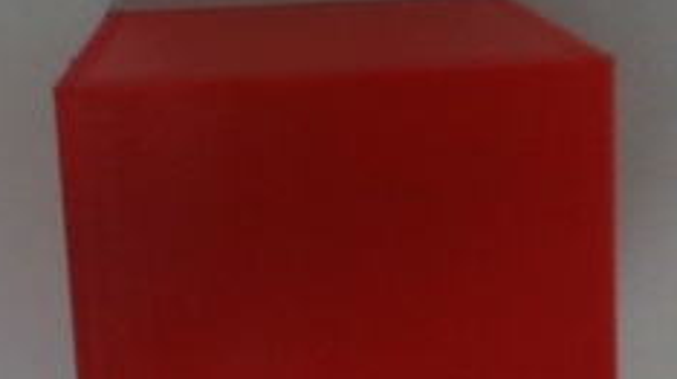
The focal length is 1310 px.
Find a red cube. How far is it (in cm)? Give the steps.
Pixel: (342, 175)
Opposite edges: (75, 308), (612, 282)
Apparent span = √((612 − 75)² + (308 − 282)²) = 538 px
Physical span ≈ 5.1 cm
Distance from the camera = focal length × physical span / apparent span = 1310 × 5.1 / 538 = 12.4 cm
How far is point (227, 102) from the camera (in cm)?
11.4
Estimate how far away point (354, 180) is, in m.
0.115
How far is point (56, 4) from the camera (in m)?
0.162
